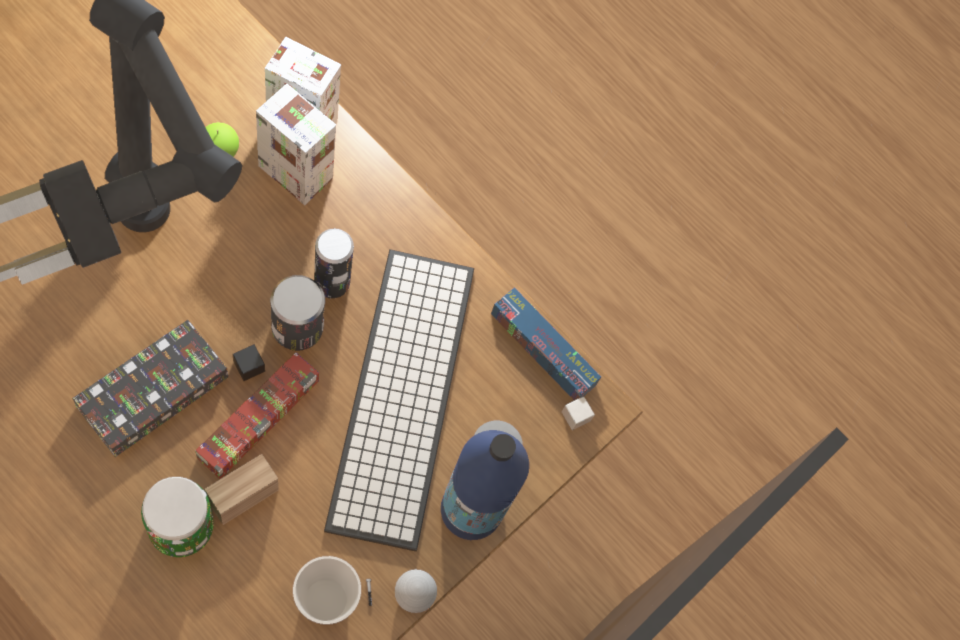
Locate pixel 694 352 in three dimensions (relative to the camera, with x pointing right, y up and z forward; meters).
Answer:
(0.453, -0.069, 2.871)

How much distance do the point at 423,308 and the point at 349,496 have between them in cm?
30.2

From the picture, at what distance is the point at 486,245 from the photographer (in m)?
2.90

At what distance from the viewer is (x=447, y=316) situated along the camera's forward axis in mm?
1985

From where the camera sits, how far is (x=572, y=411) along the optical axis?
1.94 m

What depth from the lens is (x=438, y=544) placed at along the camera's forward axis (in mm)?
1875

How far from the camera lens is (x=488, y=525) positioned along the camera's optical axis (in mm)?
1809

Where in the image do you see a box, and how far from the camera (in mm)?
[257, 415], 1870 mm

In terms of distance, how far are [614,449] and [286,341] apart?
3.396 ft

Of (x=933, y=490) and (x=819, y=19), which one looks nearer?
(x=933, y=490)

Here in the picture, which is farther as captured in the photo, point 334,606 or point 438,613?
point 438,613

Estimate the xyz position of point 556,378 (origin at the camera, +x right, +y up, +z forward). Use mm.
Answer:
(111, -85, 1976)

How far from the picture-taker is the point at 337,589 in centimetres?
183.1

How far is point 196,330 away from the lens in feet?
6.25

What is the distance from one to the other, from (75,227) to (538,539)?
1345mm

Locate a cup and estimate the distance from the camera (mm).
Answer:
(327, 590), 1829 mm

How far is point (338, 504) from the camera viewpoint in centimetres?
186.1

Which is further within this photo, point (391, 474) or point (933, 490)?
point (933, 490)

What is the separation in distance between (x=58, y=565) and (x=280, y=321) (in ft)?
1.43
